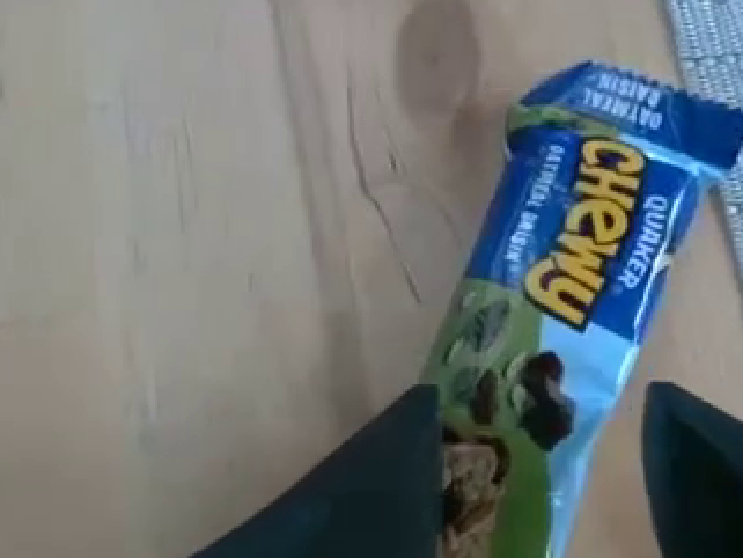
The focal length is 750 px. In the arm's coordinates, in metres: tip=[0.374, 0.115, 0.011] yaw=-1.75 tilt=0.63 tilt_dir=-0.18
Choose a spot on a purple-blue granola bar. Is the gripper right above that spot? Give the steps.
Purple-blue granola bar: pixel (563, 295)
Spot straight below the gripper: (544, 413)
Offset right in the picture: about 0.002 m
Offset up in the picture: about 0.016 m
Picture right, in the arm's axes = (cos(yaw), sin(yaw)) = (cos(-1.75), sin(-1.75)) = (-0.178, -0.984)
Picture up, in the arm's axes = (-sin(yaw), cos(yaw)) = (0.984, -0.178)
Move = offset right * picture right + offset up * picture up = 0.002 * (-0.178, -0.984) + 0.016 * (0.984, -0.178) = (0.015, -0.005) m
New position = tip + move = (0.374, 0.115) + (0.015, -0.005) = (0.389, 0.110) m
Length of the move = sqrt(0.015^2 + (-0.005)^2) = 0.016 m
Lined up (within 0.02 m)? 0.016 < 0.02, so yes
